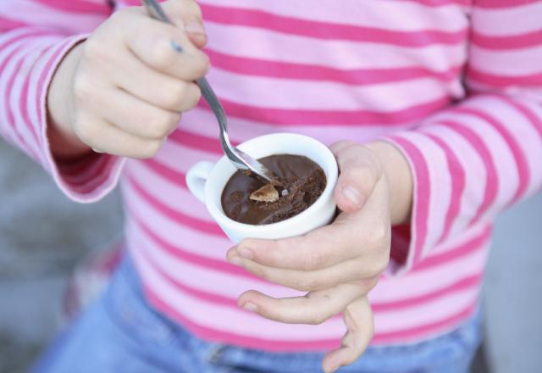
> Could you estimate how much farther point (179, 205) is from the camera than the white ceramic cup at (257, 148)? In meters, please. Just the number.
0.137
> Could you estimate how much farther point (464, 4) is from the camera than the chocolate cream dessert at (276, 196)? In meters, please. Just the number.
0.093
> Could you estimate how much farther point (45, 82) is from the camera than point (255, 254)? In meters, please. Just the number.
0.075
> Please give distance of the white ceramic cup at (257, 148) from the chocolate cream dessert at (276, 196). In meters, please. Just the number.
0.036
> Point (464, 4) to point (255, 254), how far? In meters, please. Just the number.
0.225
